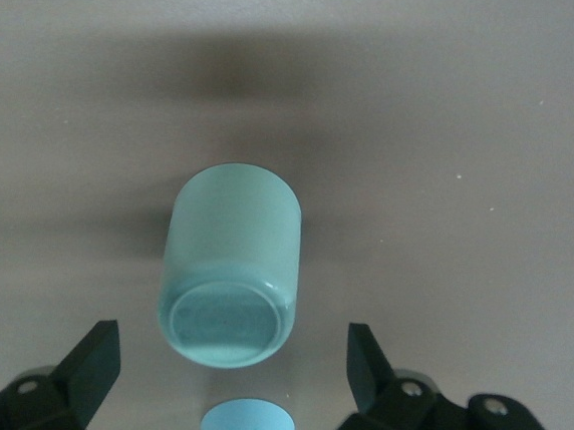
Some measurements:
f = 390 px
**move needed by the fingertips to reach the mint green cup at column 231, row 280, gripper frame
A rough figure will do.**
0 centimeters to the left, 3 centimeters up, 2 centimeters back

